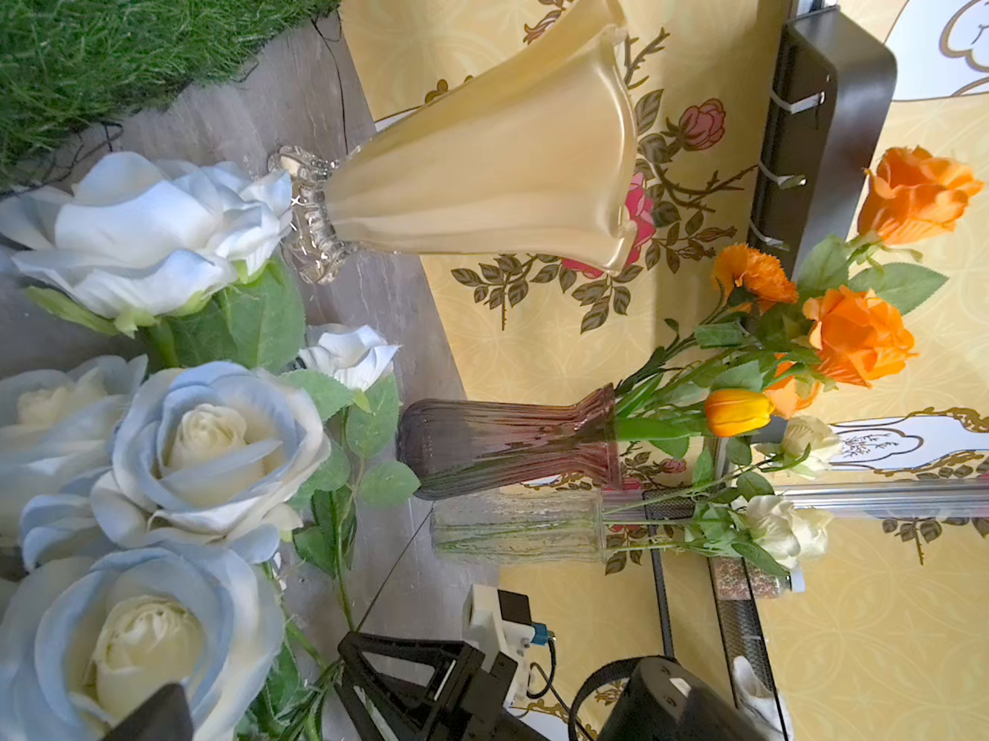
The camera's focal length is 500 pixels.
**In a camera frame with z pointing forward, is the z-offset from the purple vase at x=475, y=447 to the cream-amber vase at x=499, y=171 negative or positive?**
Negative.

**Which of the cream-amber vase at x=499, y=171 or the purple vase at x=475, y=447 has the larger y coordinate if y increases upward in the image?**
The cream-amber vase.

